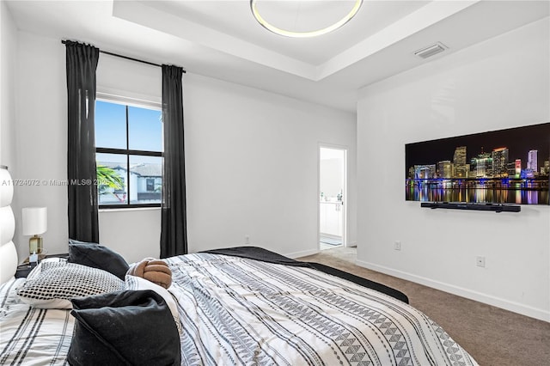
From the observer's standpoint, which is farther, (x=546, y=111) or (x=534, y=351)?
(x=546, y=111)

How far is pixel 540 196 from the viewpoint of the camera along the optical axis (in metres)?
2.62

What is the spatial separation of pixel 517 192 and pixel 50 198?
15.6 feet

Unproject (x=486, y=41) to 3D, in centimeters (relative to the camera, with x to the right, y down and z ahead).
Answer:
(227, -152, 300)

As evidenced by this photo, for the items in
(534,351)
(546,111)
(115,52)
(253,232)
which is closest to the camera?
(534,351)

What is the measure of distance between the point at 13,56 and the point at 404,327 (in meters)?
3.83

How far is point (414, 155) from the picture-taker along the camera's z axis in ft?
12.0

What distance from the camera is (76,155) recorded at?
116 inches

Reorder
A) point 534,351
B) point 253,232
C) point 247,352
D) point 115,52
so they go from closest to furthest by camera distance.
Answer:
point 247,352 → point 534,351 → point 115,52 → point 253,232

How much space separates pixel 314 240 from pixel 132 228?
10.1ft

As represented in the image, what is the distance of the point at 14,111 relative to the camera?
2646 millimetres

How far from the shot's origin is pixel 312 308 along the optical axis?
1.39 metres

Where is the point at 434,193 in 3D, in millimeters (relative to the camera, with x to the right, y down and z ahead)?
(1956, 132, 3436)

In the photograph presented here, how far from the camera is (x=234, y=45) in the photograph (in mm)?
3346

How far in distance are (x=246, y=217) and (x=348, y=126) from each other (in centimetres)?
296

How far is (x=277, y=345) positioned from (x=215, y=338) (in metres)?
0.28

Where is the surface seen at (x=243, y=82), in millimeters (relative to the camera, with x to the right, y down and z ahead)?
(-473, -1510, 4223)

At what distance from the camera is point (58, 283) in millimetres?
1249

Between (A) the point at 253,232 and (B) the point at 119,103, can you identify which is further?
(A) the point at 253,232

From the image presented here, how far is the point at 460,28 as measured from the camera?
277 centimetres

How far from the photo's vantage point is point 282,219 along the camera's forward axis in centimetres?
477

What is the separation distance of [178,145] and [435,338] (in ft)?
10.6

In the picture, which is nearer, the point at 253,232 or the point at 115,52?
the point at 115,52
